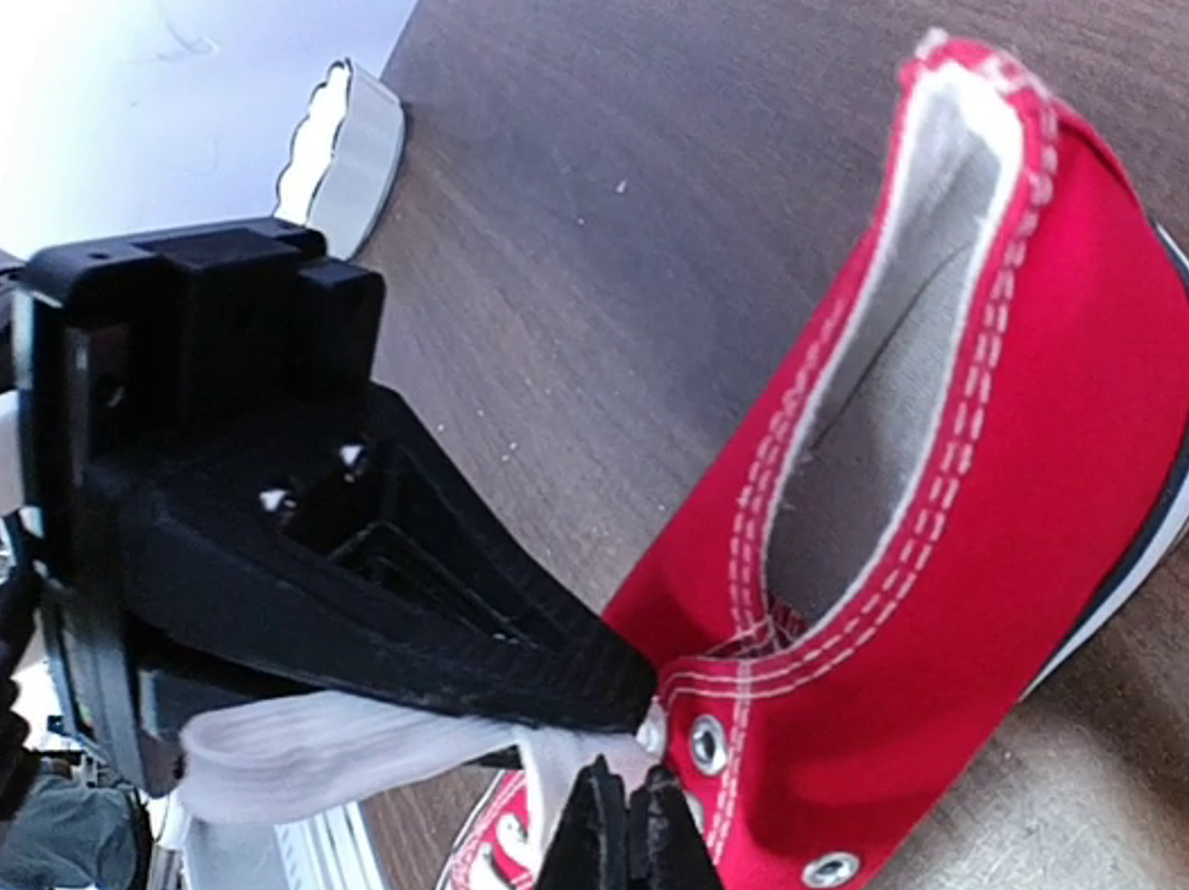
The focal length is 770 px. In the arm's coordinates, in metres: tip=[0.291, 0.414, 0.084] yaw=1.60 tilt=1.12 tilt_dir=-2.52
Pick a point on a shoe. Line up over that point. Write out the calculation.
Shoe: at (979, 447)
Where the gripper would land: (712, 786)
Error right in the image ≈ 0.050 m
Error up in the image ≈ 0.037 m
Image right, in the arm's axes = (cos(yaw), sin(yaw)) = (cos(1.60), sin(1.60)) = (-0.029, 1.000)
Image up, in the arm's axes = (-sin(yaw), cos(yaw)) = (-1.000, -0.029)
Move = error right × image right + error up × image up = 0.050 × (-0.029, 1.000) + 0.037 × (-1.000, -0.029) = (-0.038, 0.049) m
Goal = tip + move = (0.291, 0.414) + (-0.038, 0.049) = (0.253, 0.463) m
Length of the move = √((-0.038)² + 0.049²) = 0.062 m
Lined up to begin with (within 0.02 m)? 0.062 ≥ 0.02, so no
